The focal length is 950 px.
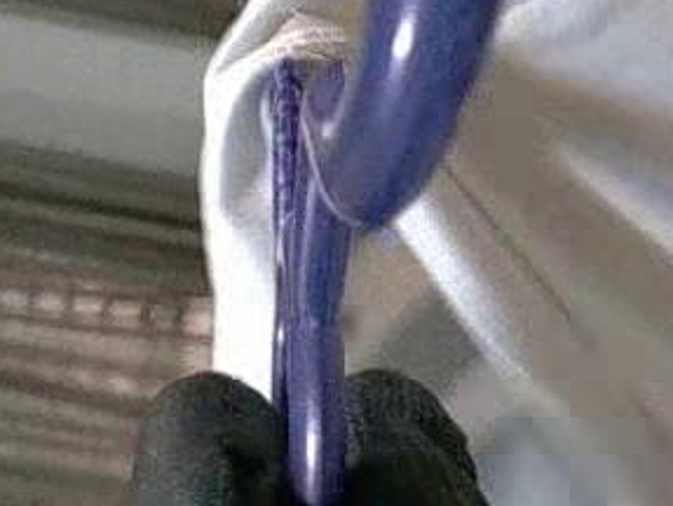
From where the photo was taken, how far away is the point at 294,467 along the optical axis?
0.241 feet

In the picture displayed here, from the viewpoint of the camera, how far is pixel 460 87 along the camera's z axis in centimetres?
5.6

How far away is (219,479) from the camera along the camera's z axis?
6.8 centimetres

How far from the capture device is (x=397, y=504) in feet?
0.227
